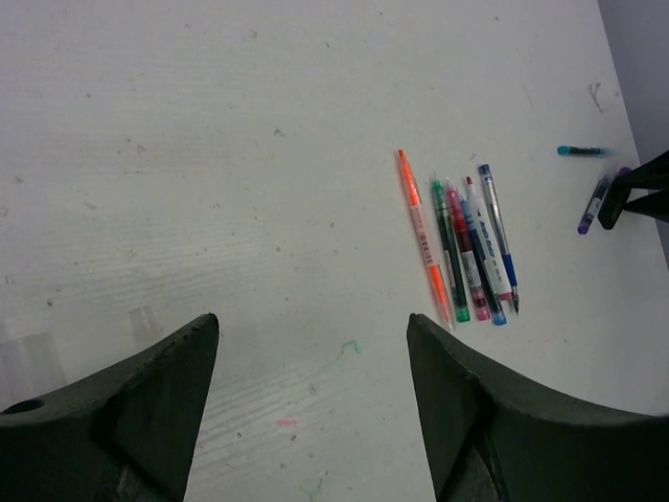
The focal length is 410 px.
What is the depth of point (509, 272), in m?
0.365
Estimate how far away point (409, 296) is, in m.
0.302
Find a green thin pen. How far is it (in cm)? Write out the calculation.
Location: (454, 271)
Endpoints: (436, 180), (464, 321)
Apparent span = sqrt((464 - 436)^2 + (321 - 180)^2) = 144 px
True span: about 11.6 cm
Depth = focal length * true span / apparent span = 410 * 11.6 / 144 = 33.0 cm
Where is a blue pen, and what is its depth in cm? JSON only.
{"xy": [484, 169], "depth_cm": 37.2}
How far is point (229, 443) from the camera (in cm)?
21.6
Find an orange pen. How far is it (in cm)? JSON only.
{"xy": [419, 220], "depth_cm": 31.3}
